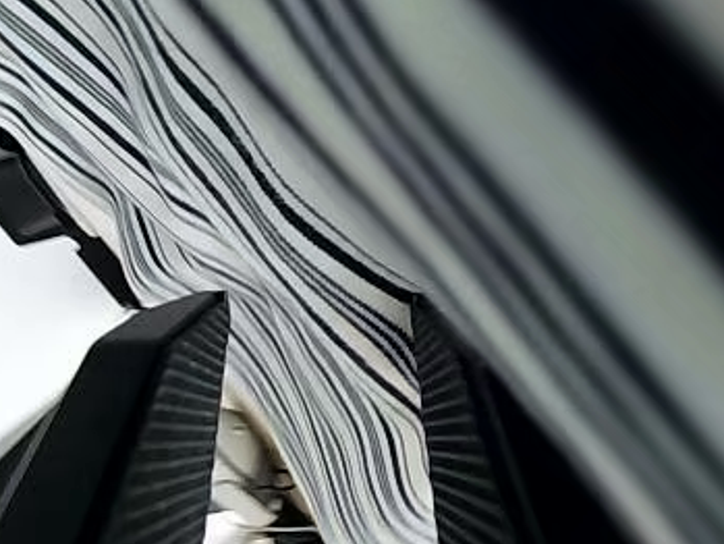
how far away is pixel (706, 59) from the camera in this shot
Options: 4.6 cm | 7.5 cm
4.6 cm
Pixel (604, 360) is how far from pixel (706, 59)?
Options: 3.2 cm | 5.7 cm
3.2 cm
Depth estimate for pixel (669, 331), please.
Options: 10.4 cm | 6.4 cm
6.4 cm
